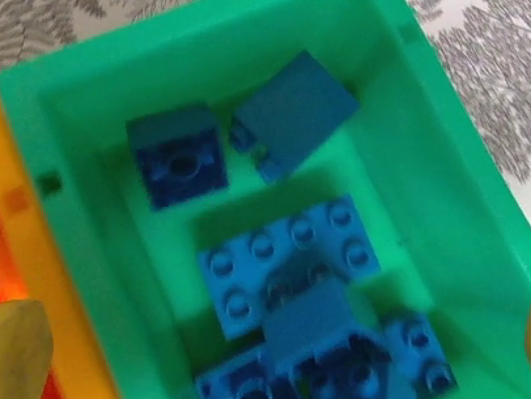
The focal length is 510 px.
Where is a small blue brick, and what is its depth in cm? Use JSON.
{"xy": [271, 263], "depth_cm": 18.9}
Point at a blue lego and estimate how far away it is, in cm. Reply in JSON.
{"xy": [301, 106], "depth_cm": 19.1}
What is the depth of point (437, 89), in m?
0.152
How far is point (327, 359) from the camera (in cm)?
17.2
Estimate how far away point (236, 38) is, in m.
0.163
